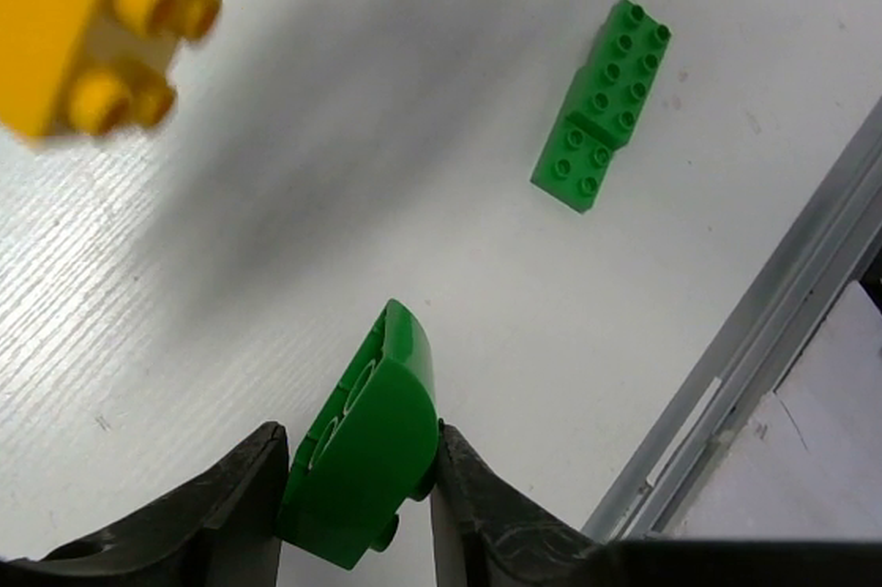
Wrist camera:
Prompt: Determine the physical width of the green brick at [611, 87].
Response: Maybe 0.033m.

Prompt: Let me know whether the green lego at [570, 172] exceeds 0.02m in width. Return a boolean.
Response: True

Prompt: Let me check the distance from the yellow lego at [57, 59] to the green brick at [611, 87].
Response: Approximately 0.276m.

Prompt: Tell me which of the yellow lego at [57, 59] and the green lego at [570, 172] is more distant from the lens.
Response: The green lego is more distant.

